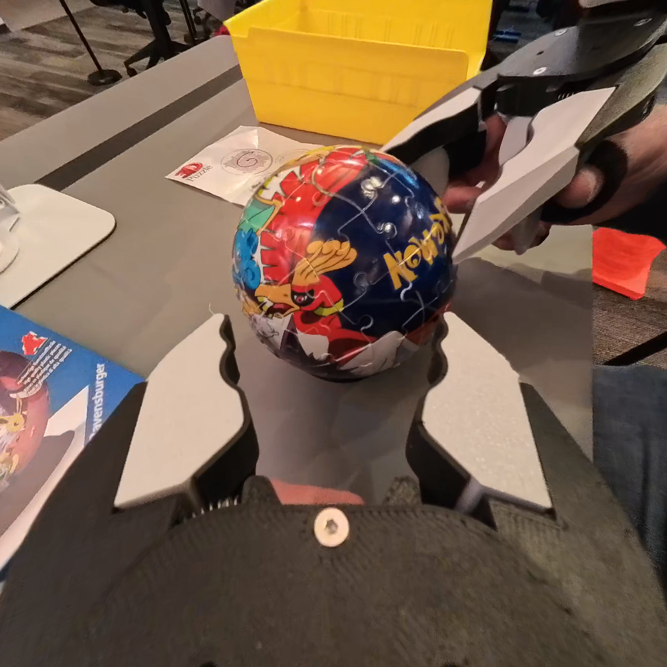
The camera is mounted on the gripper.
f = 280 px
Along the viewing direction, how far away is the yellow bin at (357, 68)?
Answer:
12 in.
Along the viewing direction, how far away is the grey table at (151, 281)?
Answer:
10 in.
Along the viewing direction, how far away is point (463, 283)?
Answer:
10 in.
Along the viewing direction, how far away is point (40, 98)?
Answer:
83 in.
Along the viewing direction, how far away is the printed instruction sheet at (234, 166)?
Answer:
14 in.
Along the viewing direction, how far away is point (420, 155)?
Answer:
7 in.
